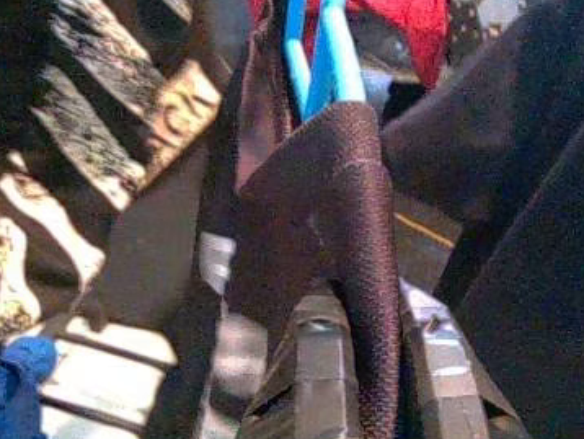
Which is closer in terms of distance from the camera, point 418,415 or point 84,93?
point 418,415

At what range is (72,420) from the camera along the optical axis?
0.881 metres

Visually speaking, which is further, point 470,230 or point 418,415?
point 470,230

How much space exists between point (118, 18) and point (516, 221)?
28.5 cm

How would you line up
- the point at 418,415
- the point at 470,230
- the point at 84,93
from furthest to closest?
1. the point at 470,230
2. the point at 84,93
3. the point at 418,415

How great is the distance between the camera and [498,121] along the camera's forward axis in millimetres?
471

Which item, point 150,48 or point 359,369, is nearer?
point 359,369

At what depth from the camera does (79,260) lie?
406 millimetres

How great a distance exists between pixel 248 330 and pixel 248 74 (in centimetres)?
6.8

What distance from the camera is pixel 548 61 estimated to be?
0.442 meters

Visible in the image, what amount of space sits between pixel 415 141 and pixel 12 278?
0.319m

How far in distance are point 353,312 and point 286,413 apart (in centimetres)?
2.0

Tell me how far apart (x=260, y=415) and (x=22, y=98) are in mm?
354

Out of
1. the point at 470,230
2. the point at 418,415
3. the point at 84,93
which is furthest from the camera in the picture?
the point at 470,230

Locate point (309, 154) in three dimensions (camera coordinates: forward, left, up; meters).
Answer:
(0.113, -0.003, 0.011)

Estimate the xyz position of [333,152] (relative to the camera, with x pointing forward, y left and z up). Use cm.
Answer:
(10.7, -0.7, 1.1)

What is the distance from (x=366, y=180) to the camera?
0.101m

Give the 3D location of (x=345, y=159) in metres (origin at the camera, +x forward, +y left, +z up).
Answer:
(0.104, -0.008, 0.010)

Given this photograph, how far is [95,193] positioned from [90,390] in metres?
0.568

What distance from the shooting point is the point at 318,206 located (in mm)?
110

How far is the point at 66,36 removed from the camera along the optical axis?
1.198 ft

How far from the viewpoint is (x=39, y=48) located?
0.366 metres

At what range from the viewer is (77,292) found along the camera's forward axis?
411mm
